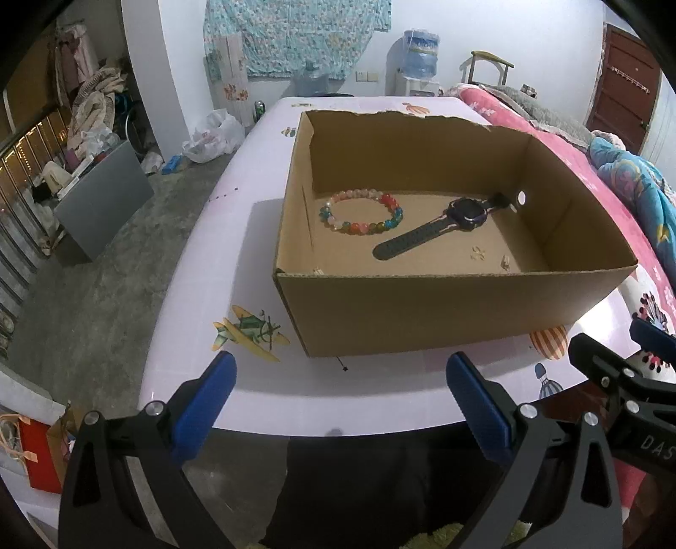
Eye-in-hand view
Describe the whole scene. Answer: An open cardboard box sits on a pale, printed tabletop, holding a beaded bracelet, a dark watch and a few tiny items. Black gripper fingers with blue pads reach in from the bottom of the view. Behind is a lived-in room with a patterned curtain, a blue water jug, a brown door and piles of cloth.
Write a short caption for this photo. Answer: Bracelet and watch in an open box
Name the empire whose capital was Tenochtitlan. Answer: Tenochtitlan was the capital of the Aztec Empire.
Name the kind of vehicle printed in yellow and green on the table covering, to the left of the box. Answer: An airplane
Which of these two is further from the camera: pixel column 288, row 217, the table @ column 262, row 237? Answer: table @ column 262, row 237
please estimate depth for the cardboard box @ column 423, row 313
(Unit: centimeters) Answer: 14.1
